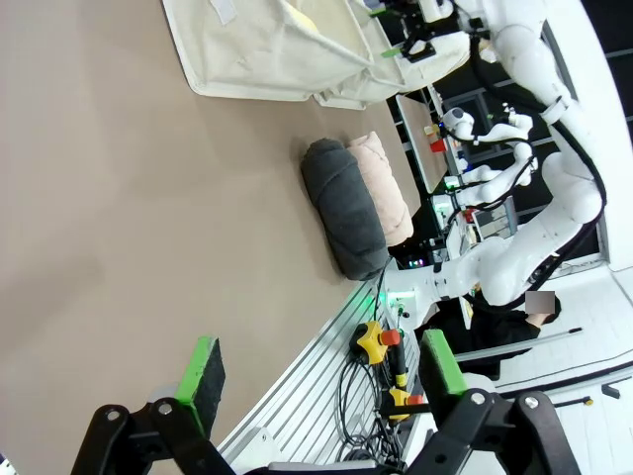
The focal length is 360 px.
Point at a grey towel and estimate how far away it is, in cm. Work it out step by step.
Position in the image: (343, 205)
Edge pixels: (320, 219), (371, 198)
Apparent size = √((371 − 320)² + (219 − 198)²) = 55 px
True size ≈ 7.8 cm
Distance = focal length × true size ÷ apparent size = 360 × 7.8 ÷ 55 = 51.1 cm
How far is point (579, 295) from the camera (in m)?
3.542
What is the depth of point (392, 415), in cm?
74.4
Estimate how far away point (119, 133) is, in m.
0.260
